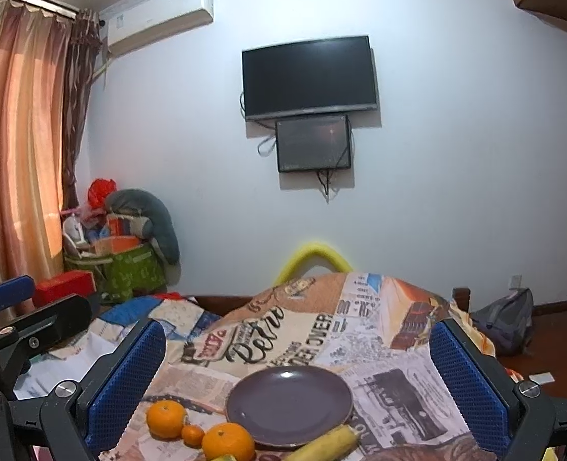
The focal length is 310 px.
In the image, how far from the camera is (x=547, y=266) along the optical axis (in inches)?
57.18

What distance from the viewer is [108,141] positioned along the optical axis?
6.498ft

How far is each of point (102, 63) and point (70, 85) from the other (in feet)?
1.181

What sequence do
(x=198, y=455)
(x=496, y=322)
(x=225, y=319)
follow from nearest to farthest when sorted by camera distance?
(x=198, y=455)
(x=225, y=319)
(x=496, y=322)

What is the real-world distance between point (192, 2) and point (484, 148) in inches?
77.07

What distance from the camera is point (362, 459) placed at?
1.002ft

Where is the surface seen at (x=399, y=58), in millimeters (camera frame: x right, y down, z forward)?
(634, -965, 1474)

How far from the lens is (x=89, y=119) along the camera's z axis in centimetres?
199.9

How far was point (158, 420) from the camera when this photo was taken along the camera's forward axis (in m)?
0.350

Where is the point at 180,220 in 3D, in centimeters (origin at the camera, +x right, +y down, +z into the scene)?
(-65.2, -6.2, 192.4)

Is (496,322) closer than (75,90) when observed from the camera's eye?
Yes

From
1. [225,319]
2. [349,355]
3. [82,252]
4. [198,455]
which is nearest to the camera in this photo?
[198,455]

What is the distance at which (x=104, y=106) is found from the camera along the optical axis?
6.402ft

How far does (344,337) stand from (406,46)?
62.72 inches

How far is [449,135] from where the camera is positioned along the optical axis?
1.487m

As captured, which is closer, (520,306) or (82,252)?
(520,306)

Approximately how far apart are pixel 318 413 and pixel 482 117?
5.656 ft

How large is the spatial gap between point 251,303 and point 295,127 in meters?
1.016

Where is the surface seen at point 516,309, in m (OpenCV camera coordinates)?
(1.193, 0.402, 1.255)

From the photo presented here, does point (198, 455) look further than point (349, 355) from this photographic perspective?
No

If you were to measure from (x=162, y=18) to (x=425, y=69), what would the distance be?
1.661 m

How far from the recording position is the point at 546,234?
142.4 centimetres

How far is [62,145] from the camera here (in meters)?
1.747
